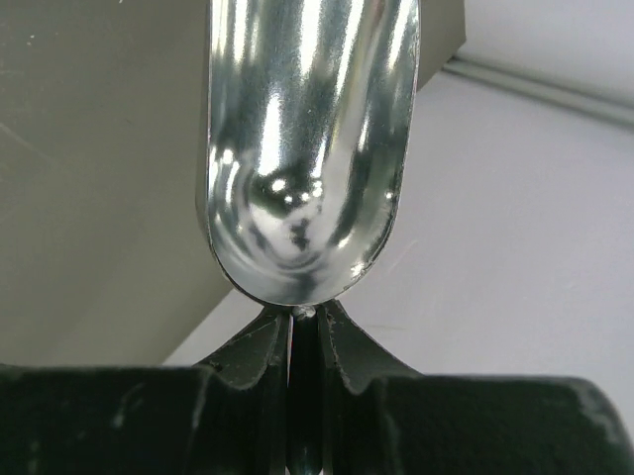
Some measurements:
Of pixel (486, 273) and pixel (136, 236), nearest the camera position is pixel (136, 236).
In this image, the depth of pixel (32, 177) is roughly 303 mm.
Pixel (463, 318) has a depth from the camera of 446 mm.
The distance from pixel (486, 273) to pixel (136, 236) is 394 mm.
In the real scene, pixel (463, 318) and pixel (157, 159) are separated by 369 mm, point to point.
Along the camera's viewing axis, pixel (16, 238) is 318 mm out.
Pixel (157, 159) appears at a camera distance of 365 mm.
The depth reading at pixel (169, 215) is 406 mm.
